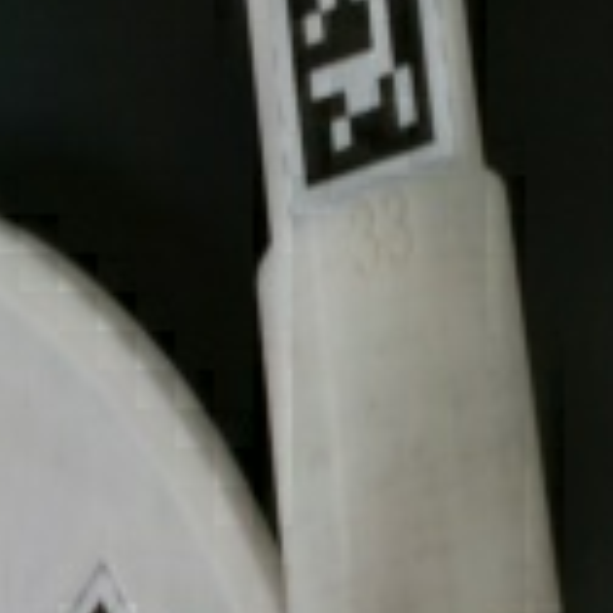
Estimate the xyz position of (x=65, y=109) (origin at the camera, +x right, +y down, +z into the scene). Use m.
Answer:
(-0.046, -0.021, 0.155)

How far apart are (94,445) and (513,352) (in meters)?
0.077

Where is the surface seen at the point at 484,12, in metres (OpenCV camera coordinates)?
(0.034, -0.032, 0.148)

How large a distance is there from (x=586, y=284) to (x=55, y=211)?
10.3 centimetres

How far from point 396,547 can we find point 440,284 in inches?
0.86

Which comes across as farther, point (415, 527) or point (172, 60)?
point (172, 60)

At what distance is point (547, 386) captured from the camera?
0.145 metres

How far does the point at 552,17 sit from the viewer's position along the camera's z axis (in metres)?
0.147

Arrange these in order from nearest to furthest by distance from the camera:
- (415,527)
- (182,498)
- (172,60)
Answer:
(415,527) → (182,498) → (172,60)

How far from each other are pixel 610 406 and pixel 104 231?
3.93 inches

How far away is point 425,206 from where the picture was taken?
0.109 meters

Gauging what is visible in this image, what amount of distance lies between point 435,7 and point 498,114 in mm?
39

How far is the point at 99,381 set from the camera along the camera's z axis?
0.136 metres

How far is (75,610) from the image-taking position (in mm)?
145

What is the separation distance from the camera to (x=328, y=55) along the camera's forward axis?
115mm

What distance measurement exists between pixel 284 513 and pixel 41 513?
55 mm

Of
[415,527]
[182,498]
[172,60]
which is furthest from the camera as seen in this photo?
[172,60]

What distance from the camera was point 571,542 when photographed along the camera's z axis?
14.4cm

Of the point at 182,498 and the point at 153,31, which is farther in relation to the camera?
the point at 153,31

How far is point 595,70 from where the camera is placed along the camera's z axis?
0.146 meters

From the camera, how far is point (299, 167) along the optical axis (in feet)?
0.373

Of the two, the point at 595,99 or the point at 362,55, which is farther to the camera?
the point at 595,99

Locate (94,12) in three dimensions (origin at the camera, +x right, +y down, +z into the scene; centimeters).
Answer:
(-4.1, -3.2, 15.5)
